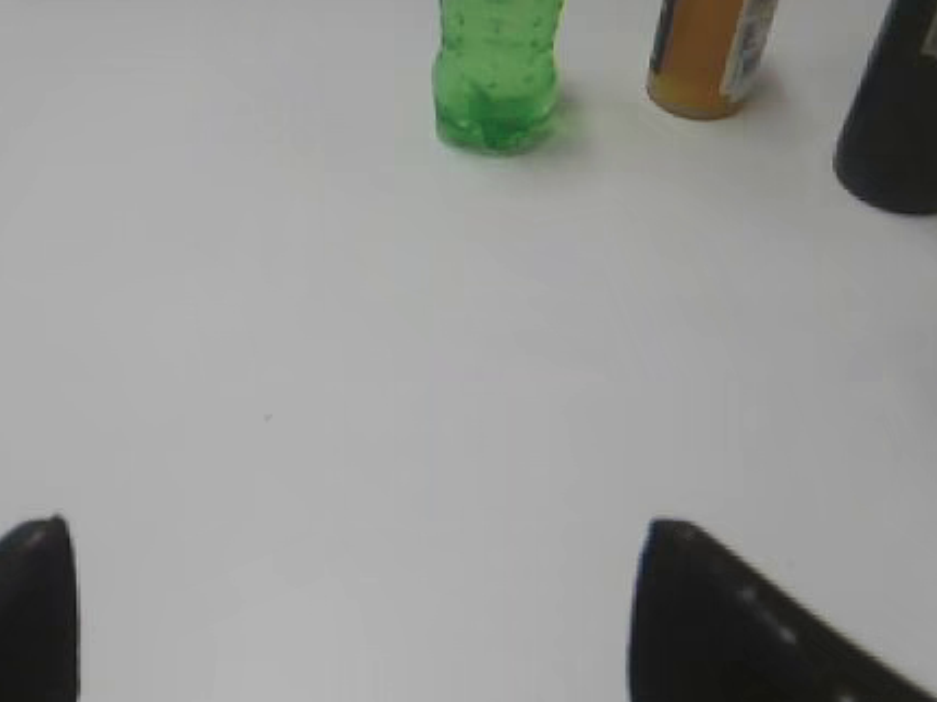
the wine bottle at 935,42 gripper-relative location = right: 0.232 m / up: 0.025 m / forward: 0.333 m
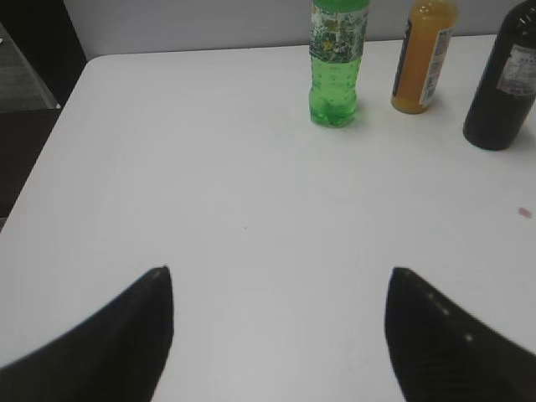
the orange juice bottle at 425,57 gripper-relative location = right: 0.176 m / up: 0.048 m / forward: 0.404 m
